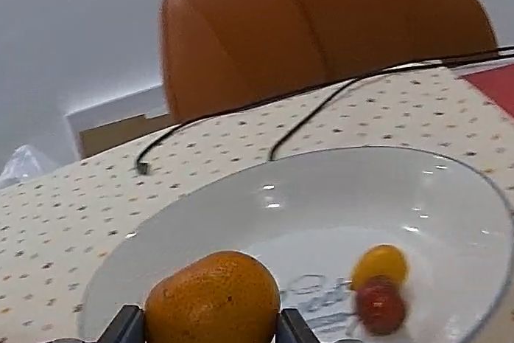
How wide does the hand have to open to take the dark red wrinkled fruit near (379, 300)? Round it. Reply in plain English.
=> About 2 centimetres, judging by the image.
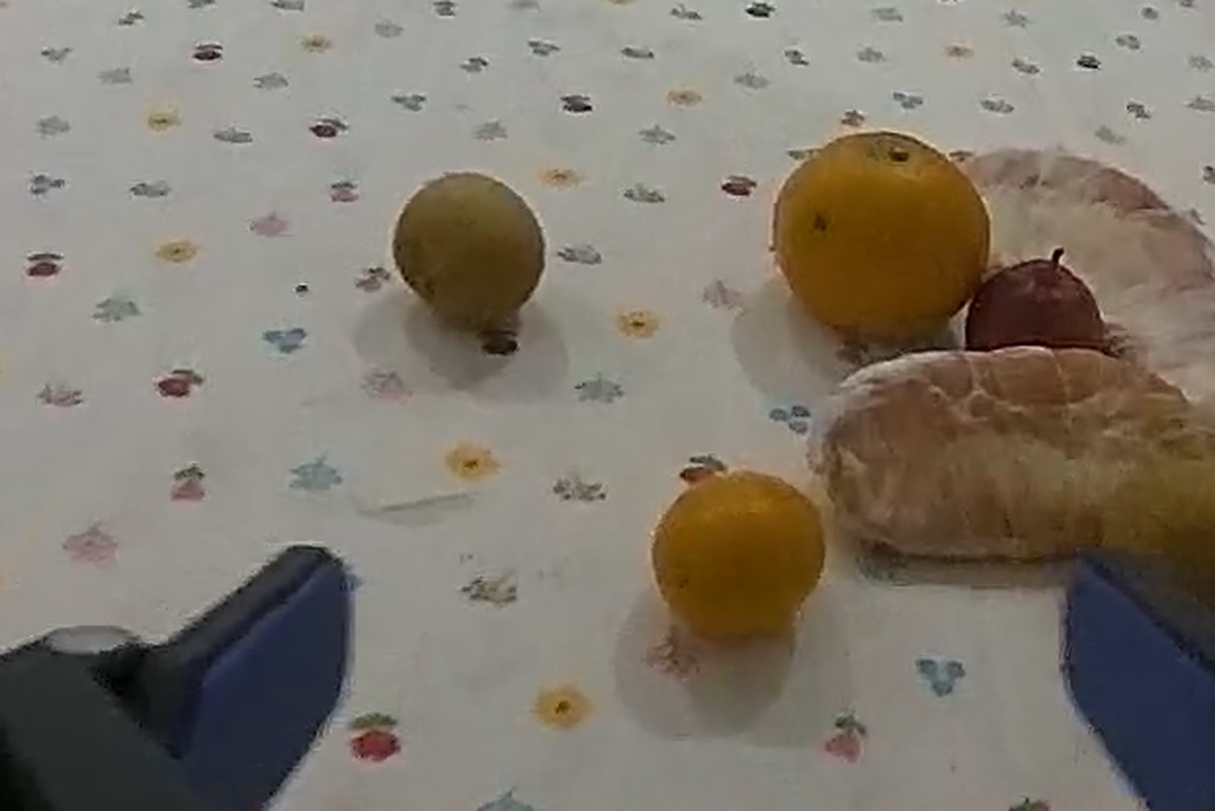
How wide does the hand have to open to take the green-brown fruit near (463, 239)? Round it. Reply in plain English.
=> About 3 centimetres, judging by the image.
